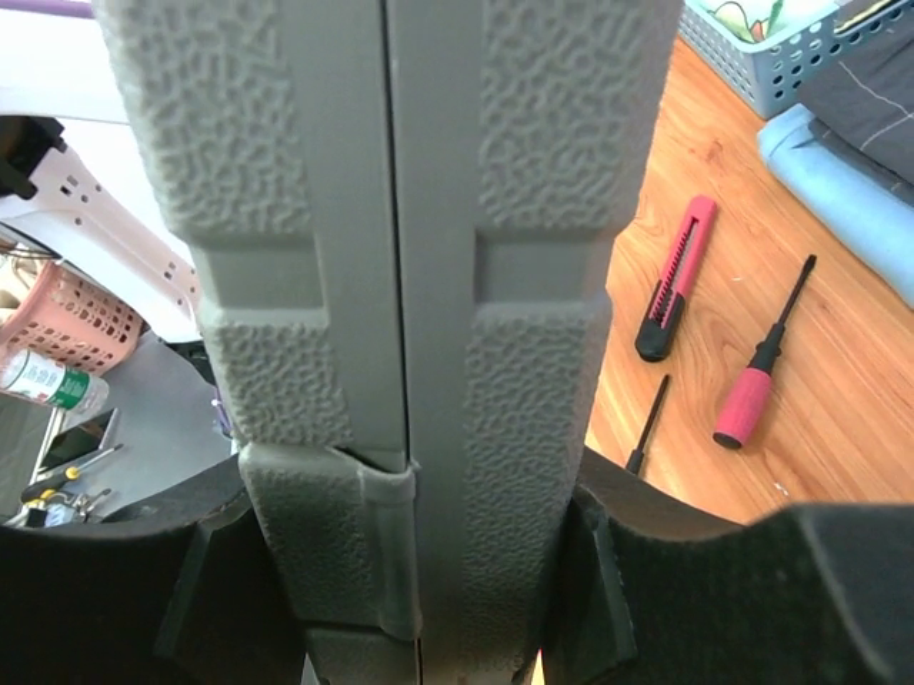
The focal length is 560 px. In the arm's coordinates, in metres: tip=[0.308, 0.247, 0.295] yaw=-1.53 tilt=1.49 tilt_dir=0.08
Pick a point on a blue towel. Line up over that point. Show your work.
Blue towel: pixel (871, 220)
Going straight down, the gripper lands at: (657, 591)
Error right in the picture ≈ 0.193 m
Error up in the picture ≈ 0.206 m
Picture right, in the arm's axes = (cos(yaw), sin(yaw)) = (cos(-1.53), sin(-1.53)) = (0.041, -0.999)
Picture up, in the arm's axes = (-sin(yaw), cos(yaw)) = (0.999, 0.041)
Move = error right · picture right + error up · picture up = 0.193 · (0.041, -0.999) + 0.206 · (0.999, 0.041) = (0.214, -0.184) m
Target = tip + move = (0.308, 0.247) + (0.214, -0.184) = (0.522, 0.063) m
Length of the move = √(0.214² + (-0.184)²) = 0.282 m
Already lined up (within 0.02 m)? 0.282 ≥ 0.02, so no
